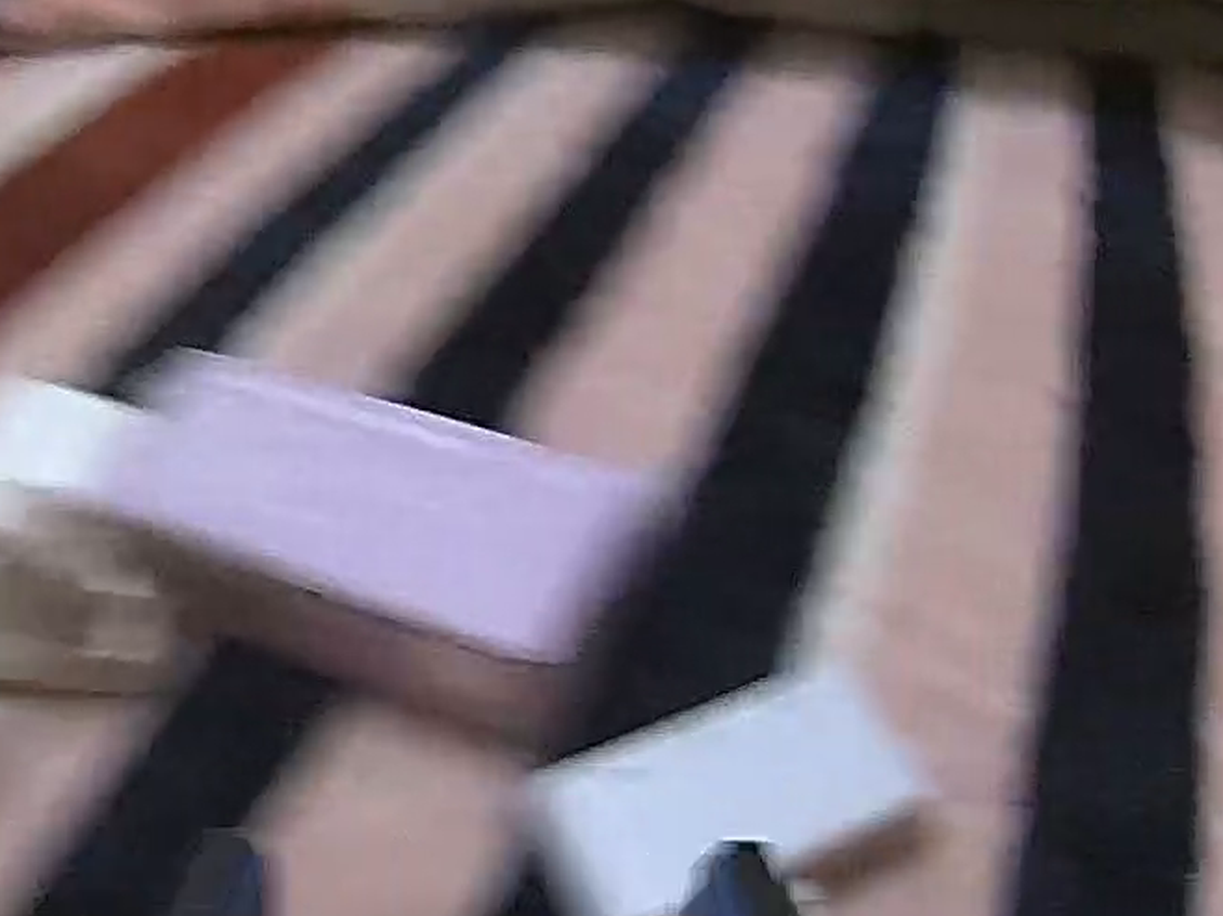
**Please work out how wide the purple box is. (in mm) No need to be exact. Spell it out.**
Forty-five millimetres

